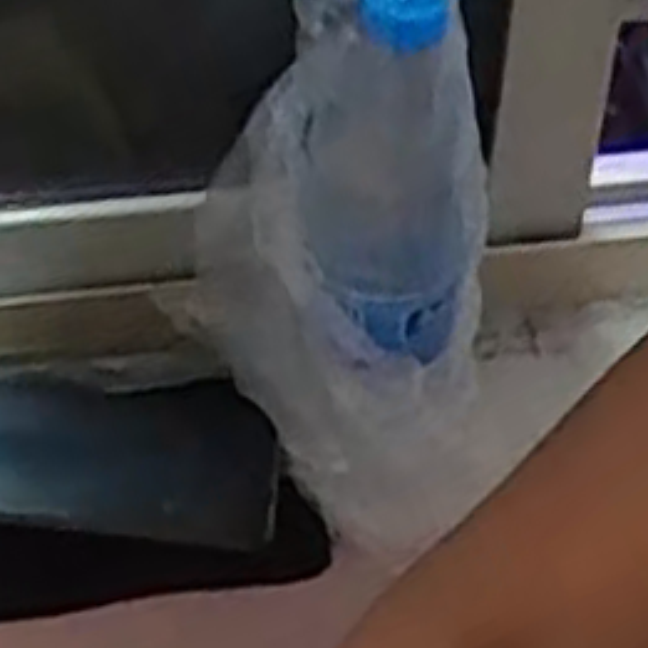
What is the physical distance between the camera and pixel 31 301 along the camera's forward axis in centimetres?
66.4

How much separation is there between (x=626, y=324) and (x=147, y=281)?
23.0cm

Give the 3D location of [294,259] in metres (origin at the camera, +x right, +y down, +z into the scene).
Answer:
(-0.011, -0.024, 0.597)

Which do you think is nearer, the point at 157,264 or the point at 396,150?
the point at 396,150

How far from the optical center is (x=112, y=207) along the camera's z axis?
65.2 centimetres

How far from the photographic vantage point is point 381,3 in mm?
519

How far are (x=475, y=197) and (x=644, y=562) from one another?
242 mm

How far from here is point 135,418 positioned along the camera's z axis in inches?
27.57

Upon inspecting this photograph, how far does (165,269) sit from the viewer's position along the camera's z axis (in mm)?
665

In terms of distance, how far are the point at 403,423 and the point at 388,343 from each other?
1.37 inches

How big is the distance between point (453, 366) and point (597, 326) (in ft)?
0.439

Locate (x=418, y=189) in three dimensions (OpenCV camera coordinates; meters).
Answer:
(0.035, -0.050, 0.584)

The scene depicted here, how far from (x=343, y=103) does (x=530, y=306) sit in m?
0.176

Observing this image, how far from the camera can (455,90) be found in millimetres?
564

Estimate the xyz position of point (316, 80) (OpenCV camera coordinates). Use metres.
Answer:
(-0.002, -0.086, 0.567)

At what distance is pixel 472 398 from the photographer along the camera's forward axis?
24.92 inches

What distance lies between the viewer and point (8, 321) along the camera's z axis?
2.187 ft

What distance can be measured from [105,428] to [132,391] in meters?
0.022

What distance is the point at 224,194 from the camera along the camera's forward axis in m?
0.604
